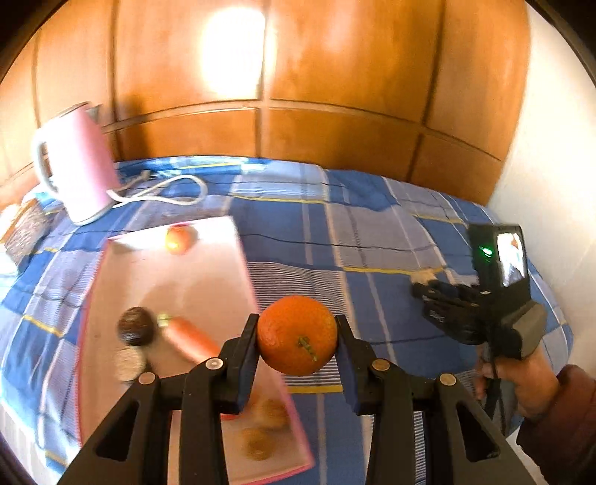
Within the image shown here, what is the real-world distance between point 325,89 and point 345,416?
55.1 cm

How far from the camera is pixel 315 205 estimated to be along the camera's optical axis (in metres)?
0.40

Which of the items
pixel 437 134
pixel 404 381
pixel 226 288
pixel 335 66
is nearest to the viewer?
pixel 404 381

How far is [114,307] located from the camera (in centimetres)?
20.4

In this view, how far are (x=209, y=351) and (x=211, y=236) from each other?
0.18m

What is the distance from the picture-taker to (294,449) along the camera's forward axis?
0.14 meters

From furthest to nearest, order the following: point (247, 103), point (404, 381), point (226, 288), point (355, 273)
point (247, 103) → point (355, 273) → point (226, 288) → point (404, 381)

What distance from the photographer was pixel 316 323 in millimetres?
97

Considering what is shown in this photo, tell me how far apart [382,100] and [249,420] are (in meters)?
0.60

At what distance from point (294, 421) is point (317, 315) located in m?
0.10

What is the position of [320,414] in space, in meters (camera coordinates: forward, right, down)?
(0.162, 0.021, 0.132)

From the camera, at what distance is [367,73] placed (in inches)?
14.14

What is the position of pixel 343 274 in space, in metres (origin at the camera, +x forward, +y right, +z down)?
(0.292, 0.062, 0.020)

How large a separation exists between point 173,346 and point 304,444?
5.91 inches

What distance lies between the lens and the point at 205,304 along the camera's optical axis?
231 mm

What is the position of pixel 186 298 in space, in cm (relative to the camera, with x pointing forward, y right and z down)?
(23.3, -12.3, 4.3)

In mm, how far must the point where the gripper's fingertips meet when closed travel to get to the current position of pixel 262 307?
116

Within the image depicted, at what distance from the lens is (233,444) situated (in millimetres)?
133

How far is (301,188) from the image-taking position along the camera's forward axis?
0.42 meters

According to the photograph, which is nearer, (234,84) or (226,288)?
(226,288)

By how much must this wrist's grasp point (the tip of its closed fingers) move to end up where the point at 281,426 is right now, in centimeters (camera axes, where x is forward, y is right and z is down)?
(0.7, -1.1, 8.9)

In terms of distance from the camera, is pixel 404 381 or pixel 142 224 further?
pixel 142 224

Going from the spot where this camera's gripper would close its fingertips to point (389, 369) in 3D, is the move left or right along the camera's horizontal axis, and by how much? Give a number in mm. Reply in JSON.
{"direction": "right", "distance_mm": 33}

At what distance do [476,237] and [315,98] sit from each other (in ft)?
1.42

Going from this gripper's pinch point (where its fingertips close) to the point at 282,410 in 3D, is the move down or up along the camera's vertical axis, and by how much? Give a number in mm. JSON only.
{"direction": "down", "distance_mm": 78}

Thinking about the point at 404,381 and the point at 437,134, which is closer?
the point at 404,381

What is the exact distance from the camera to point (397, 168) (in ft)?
1.73
